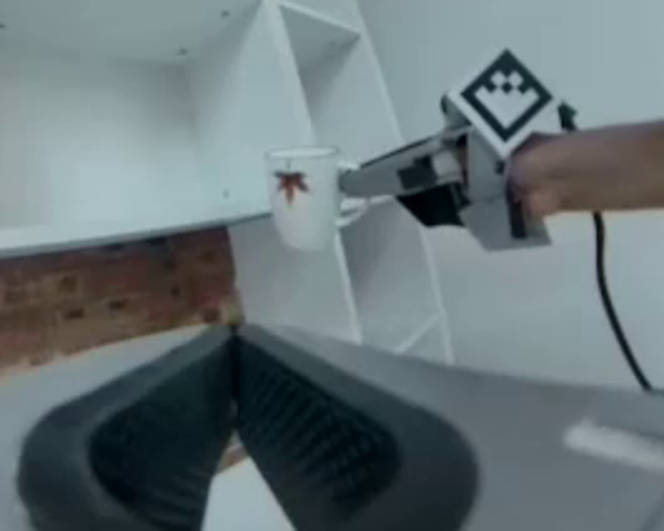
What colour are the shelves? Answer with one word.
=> White
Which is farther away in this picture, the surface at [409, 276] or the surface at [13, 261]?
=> surface at [409, 276]
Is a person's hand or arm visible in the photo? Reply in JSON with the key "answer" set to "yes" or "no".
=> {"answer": "yes"}
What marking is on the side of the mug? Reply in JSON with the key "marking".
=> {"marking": "a reddish-orange leaf"}
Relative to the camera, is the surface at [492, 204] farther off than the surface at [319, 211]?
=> no
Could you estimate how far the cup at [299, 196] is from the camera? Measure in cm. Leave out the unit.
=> 36.2
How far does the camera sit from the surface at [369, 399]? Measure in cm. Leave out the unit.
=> 8.4
